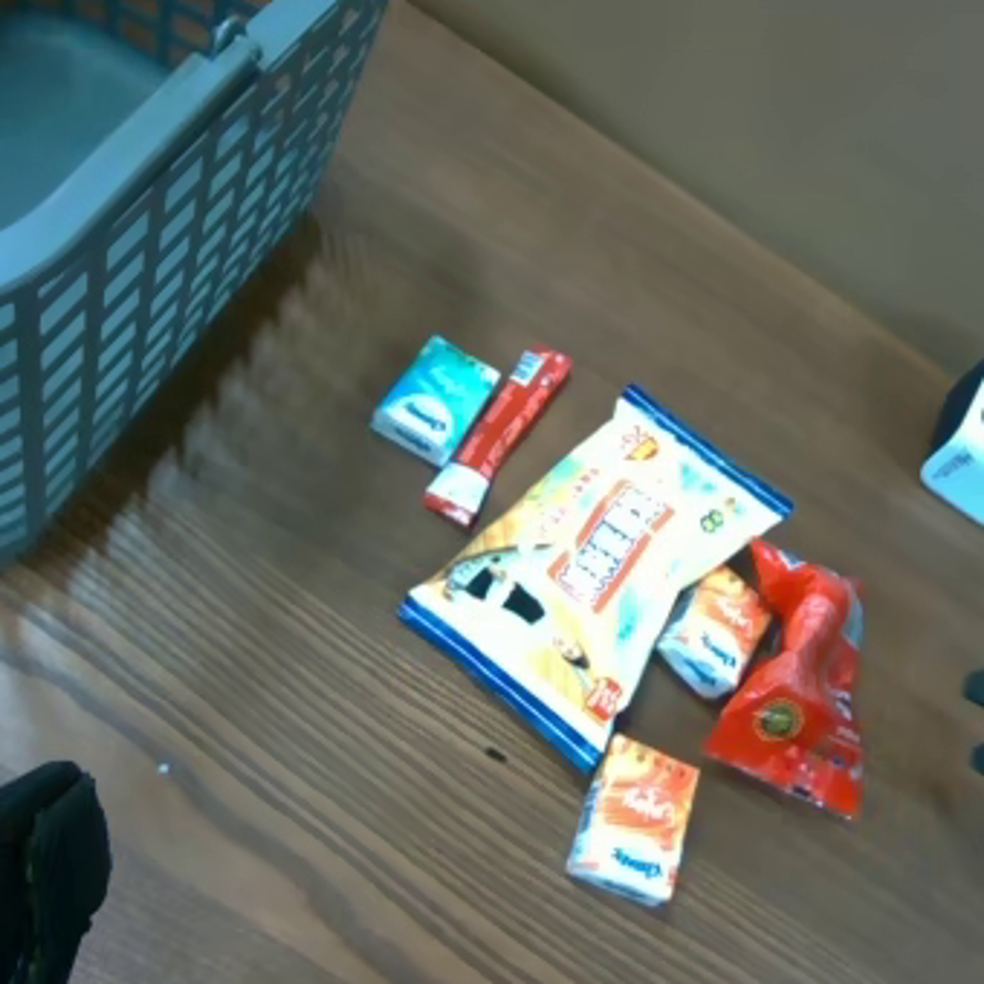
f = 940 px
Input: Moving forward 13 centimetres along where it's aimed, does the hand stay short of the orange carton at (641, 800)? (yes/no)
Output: yes
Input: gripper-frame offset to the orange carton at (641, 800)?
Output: right by 3.6 centimetres, down by 30.1 centimetres, forward by 30.3 centimetres
